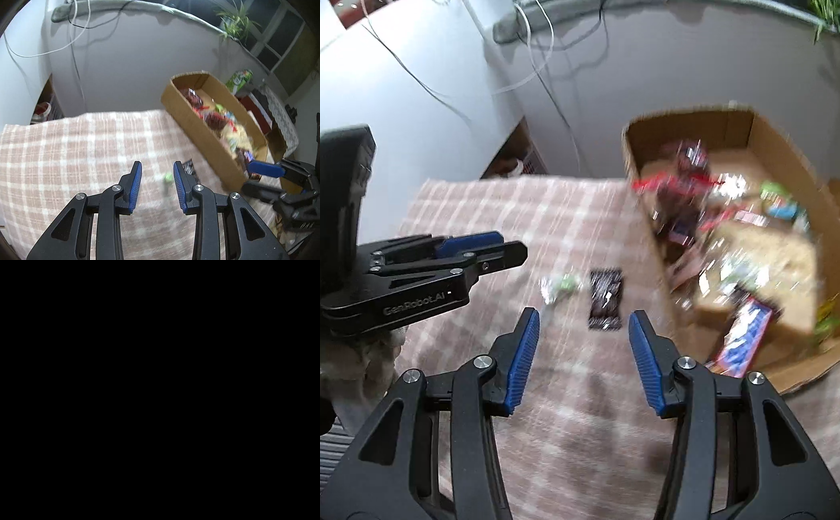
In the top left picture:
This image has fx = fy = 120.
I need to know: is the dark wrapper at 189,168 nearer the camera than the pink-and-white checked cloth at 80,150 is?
no
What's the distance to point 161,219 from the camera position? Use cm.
~14.7 centimeters
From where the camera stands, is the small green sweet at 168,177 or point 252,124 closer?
the small green sweet at 168,177
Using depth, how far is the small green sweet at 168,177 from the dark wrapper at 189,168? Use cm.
~3.9 centimeters
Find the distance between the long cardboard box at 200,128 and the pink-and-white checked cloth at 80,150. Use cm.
~19.3 centimeters
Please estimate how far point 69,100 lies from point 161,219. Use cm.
~72.4 centimeters
